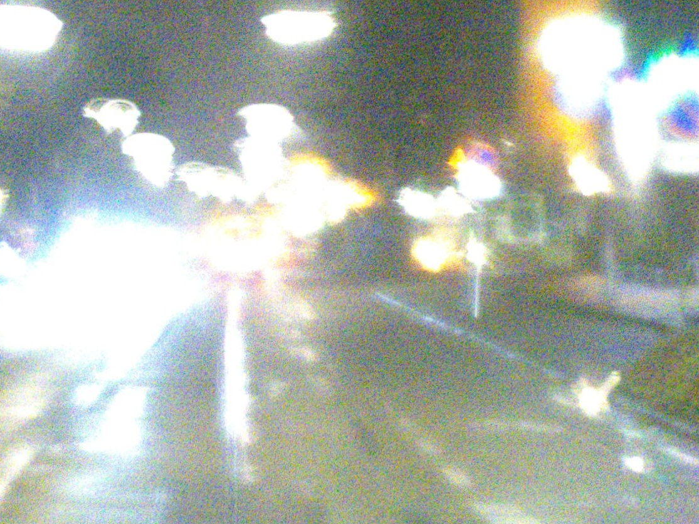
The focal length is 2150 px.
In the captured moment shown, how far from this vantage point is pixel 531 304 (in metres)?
40.3

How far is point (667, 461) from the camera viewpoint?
16716 millimetres

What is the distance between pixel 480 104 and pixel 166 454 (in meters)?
25.5

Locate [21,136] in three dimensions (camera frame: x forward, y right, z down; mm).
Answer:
(72209, -11075, -4205)

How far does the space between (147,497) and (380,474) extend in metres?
2.10

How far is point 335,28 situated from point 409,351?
2572cm

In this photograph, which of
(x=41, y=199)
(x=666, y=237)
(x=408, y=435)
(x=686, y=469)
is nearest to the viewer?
(x=686, y=469)

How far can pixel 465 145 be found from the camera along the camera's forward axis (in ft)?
133

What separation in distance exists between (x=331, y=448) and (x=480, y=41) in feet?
78.5

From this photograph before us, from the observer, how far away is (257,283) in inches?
3048

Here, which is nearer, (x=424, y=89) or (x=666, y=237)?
(x=666, y=237)

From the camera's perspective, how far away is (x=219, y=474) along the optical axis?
1465cm

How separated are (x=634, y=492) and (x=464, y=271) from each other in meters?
26.3

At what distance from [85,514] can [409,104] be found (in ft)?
92.9

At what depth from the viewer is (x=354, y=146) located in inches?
1592

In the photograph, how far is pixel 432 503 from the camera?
43.0 ft

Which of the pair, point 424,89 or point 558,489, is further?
point 424,89

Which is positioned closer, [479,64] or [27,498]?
[27,498]

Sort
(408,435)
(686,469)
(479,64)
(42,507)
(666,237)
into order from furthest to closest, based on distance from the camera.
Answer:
(479,64) → (666,237) → (408,435) → (686,469) → (42,507)

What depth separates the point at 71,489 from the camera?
1393cm

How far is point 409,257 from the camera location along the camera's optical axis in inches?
1592

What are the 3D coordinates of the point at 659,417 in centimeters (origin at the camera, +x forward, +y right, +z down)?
(2036, 292, 146)

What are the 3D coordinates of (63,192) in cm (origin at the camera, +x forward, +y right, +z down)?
(7235, -969, -235)
